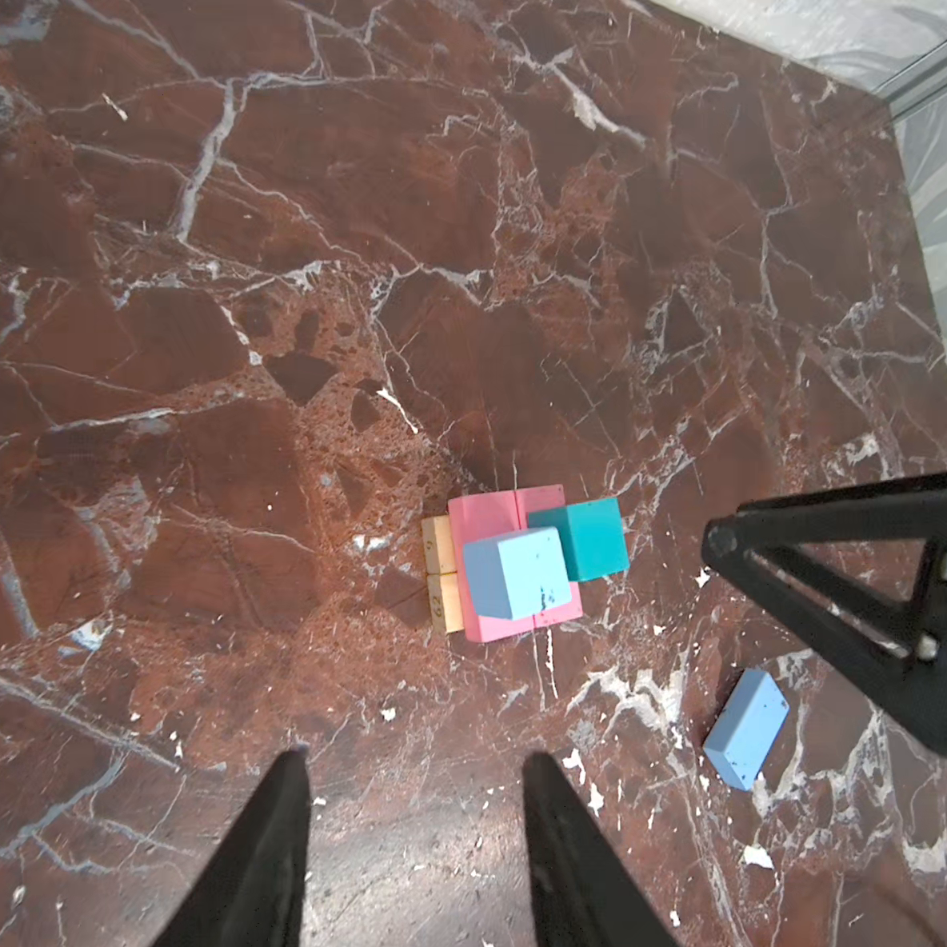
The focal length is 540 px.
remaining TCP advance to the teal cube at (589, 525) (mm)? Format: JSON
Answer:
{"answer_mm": 135}
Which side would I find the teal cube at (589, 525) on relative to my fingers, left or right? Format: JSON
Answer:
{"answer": "right"}
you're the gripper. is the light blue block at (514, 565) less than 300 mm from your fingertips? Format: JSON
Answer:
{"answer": true}
